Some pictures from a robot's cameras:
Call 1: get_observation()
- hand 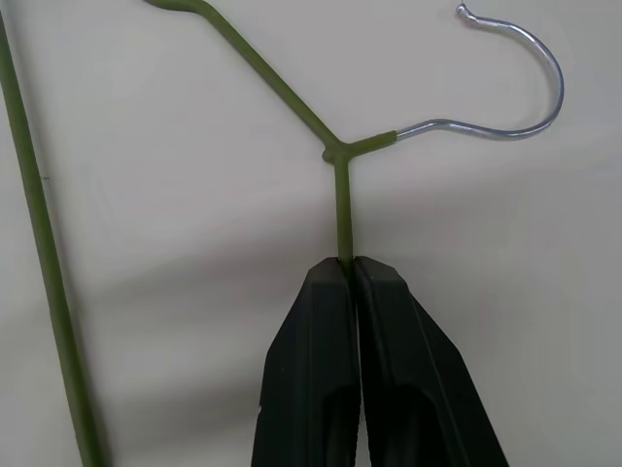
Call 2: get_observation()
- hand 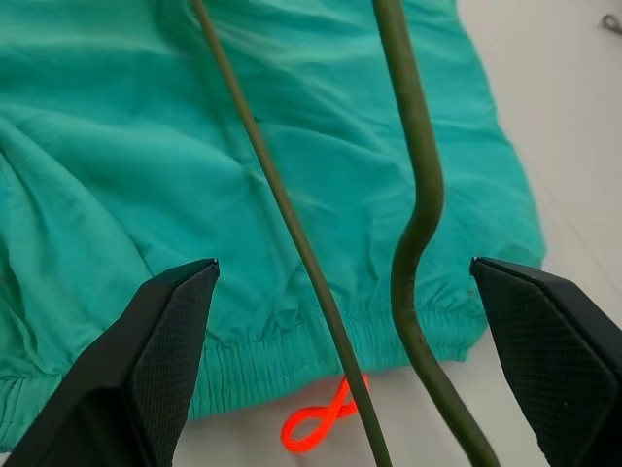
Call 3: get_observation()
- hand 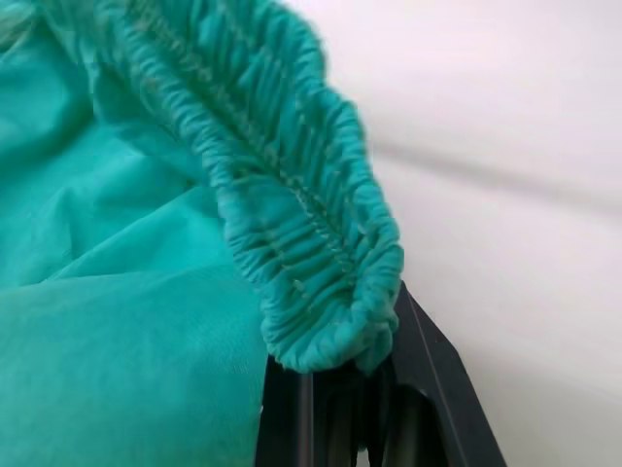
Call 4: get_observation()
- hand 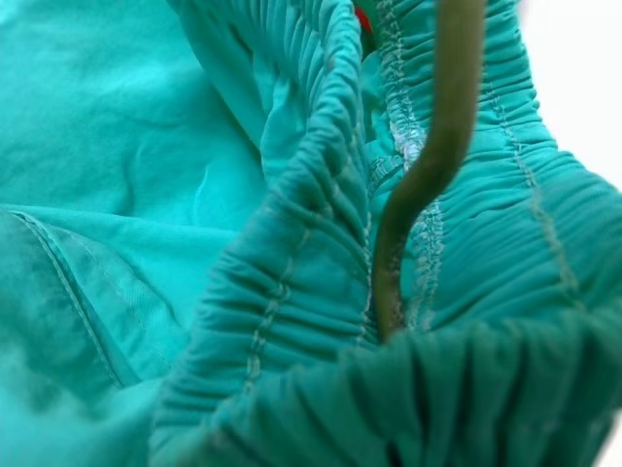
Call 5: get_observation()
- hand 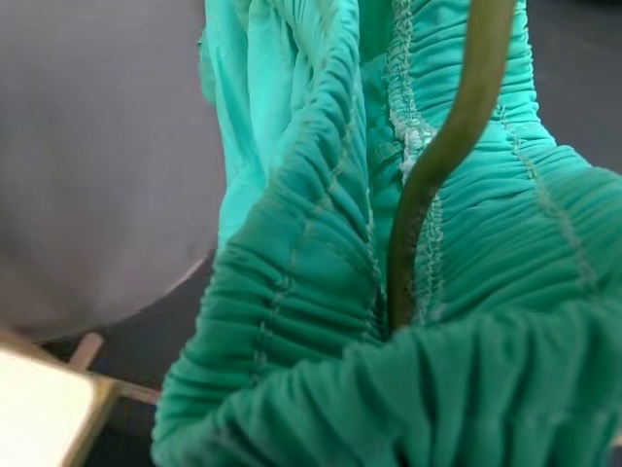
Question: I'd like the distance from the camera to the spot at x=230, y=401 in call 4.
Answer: 73 mm

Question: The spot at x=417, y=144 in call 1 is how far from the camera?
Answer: 108 mm

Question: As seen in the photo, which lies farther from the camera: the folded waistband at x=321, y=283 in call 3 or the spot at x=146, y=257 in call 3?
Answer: the spot at x=146, y=257 in call 3

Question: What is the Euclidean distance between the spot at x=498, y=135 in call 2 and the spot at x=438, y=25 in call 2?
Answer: 112 mm

